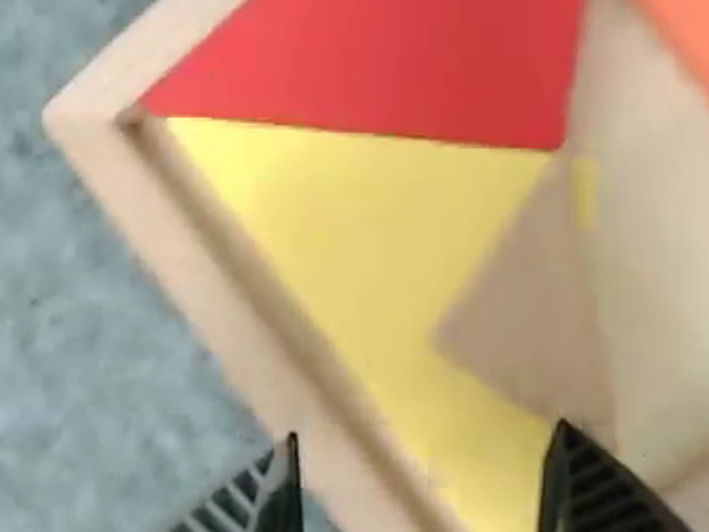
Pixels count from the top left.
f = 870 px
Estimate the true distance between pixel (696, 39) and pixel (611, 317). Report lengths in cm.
approx. 4.5 centimetres

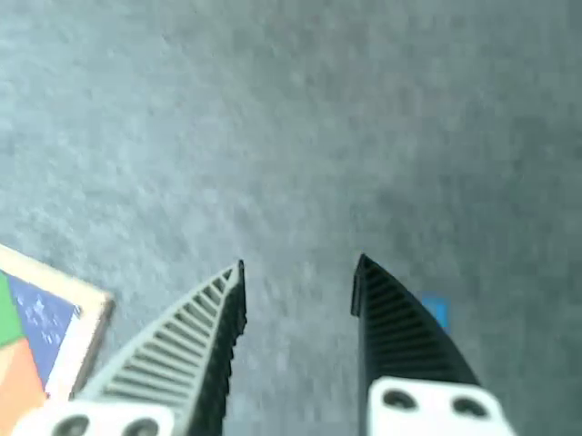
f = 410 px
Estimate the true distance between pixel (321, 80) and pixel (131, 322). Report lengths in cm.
approx. 16.0 centimetres

